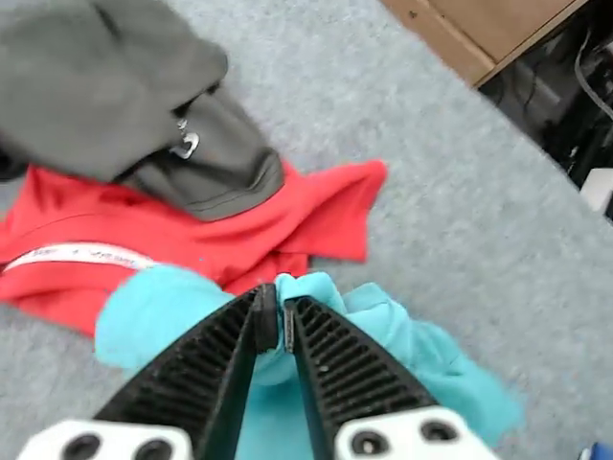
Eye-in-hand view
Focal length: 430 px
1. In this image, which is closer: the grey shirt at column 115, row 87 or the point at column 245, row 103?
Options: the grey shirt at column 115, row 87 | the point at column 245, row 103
the grey shirt at column 115, row 87
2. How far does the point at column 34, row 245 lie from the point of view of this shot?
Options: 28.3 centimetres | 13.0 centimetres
28.3 centimetres
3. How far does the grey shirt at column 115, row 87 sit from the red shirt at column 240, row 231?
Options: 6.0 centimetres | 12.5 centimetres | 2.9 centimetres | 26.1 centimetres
12.5 centimetres
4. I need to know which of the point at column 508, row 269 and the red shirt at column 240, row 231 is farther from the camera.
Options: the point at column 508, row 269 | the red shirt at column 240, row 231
the point at column 508, row 269
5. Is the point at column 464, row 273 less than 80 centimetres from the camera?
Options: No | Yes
Yes
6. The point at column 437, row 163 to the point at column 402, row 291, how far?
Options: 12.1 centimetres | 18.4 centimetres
12.1 centimetres
